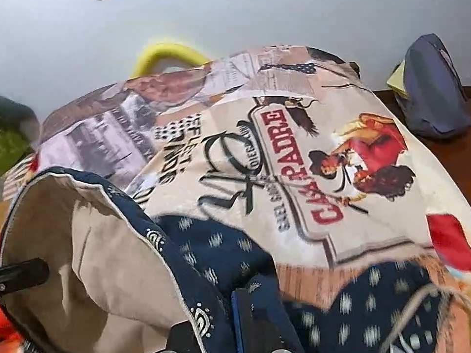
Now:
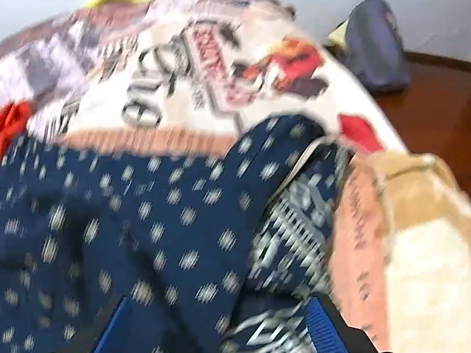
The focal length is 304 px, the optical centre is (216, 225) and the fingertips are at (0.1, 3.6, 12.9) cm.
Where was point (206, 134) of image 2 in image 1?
[293, 268]
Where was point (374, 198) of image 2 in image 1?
[468, 345]
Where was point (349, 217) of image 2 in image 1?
out of view
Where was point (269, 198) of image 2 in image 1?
out of view
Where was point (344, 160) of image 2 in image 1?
[444, 308]
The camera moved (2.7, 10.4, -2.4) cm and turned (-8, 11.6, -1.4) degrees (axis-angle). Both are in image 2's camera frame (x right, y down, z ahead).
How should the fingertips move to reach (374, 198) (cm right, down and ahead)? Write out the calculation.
Same point in image 1: (468, 345)
Lens distortion: too large to triangulate
Estimated depth ≈ 25.5 cm
Right of the camera ≈ 14.8 cm
Down from the camera ≈ -2.5 cm
Offset = (right, down, depth) - fingertips = (14.8, -2.5, 25.5) - (0.1, 3.6, 12.9) = (14.7, -6.1, 12.6) cm
Would the fingertips close on that exact spot? no
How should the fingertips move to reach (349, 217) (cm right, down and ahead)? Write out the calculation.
Same point in image 1: out of view, so can't triangulate
Estimated depth ≈ 25.1 cm
Right of the camera ≈ 11.8 cm
Down from the camera ≈ -0.7 cm
Offset = (right, down, depth) - fingertips = (11.8, -0.7, 25.1) - (0.1, 3.6, 12.9) = (11.7, -4.3, 12.2) cm
Would the fingertips close on that exact spot? no
